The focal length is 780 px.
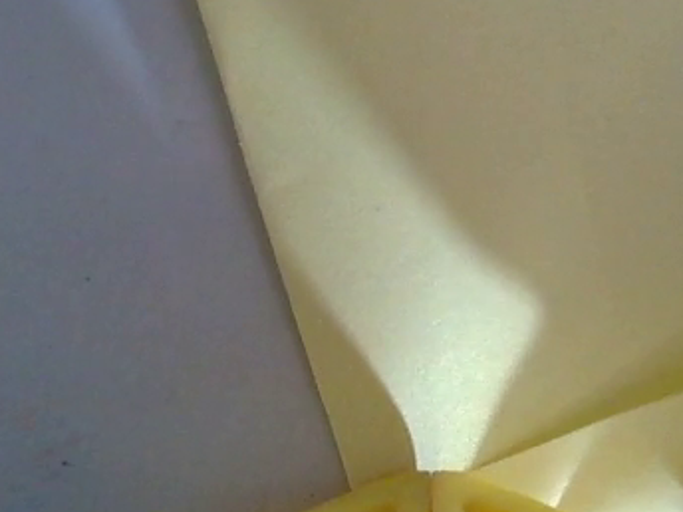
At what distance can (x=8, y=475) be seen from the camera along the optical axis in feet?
0.249

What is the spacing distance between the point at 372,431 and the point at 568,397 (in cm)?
2.7

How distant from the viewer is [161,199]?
72mm

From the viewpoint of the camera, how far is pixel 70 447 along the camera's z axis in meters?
0.077

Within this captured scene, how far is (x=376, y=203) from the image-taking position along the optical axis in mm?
80

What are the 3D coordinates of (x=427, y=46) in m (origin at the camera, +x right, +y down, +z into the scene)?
(0.009, -0.021, 0.077)

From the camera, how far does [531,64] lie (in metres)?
0.081

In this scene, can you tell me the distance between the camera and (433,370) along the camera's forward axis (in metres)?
0.089

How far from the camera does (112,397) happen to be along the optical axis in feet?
0.253

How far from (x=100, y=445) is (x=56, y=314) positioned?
0.047 ft

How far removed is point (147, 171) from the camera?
0.071 meters

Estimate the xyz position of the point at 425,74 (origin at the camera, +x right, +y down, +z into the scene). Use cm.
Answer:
(0.9, -1.8, 7.8)

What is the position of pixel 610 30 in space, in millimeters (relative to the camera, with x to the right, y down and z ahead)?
(30, -25, 83)

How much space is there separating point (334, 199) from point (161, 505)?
36 millimetres

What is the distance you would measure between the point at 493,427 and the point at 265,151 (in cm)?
4.6

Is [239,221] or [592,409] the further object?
[592,409]

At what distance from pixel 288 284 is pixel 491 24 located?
0.110 feet

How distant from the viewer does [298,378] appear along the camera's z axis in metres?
0.084

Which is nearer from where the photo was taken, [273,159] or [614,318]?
[273,159]

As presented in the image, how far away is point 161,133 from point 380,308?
29 millimetres
